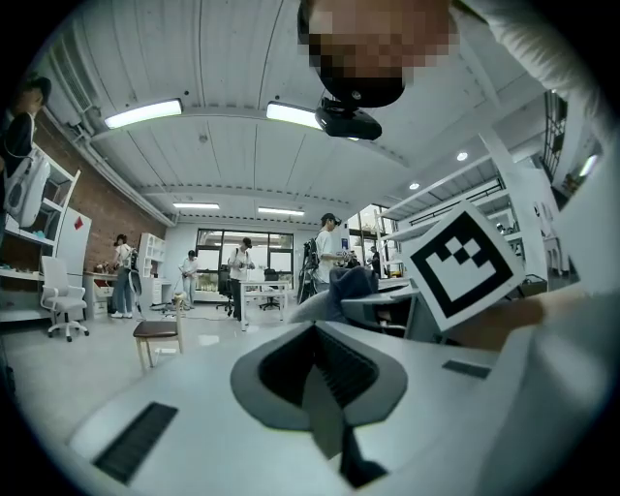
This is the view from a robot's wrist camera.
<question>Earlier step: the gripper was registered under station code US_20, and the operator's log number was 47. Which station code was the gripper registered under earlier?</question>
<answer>US_20</answer>
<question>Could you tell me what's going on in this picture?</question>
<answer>A fisheye view from a gripper shows a bright workshop-like room with several people standing around, a few chairs and tables, and a black-and-white square marker close to the camera.</answer>
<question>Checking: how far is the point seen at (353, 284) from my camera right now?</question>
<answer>0.6 feet</answer>
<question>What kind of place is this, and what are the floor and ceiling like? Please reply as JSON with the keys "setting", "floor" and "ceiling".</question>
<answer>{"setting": "indoor workshop or lab-like room", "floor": "pale and smooth", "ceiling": "white and ribbed, with bright strip lights"}</answer>
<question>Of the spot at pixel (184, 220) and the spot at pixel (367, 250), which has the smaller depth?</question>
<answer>the spot at pixel (184, 220)</answer>
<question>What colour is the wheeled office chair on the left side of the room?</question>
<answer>White</answer>
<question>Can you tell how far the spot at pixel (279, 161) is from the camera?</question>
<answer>7.9 feet</answer>
